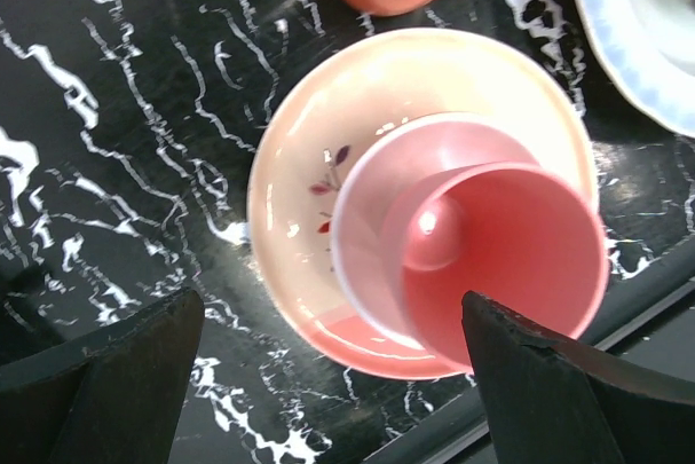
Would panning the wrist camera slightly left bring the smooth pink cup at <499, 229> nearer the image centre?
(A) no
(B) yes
A
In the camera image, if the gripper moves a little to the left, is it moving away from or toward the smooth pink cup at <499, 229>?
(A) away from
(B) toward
A
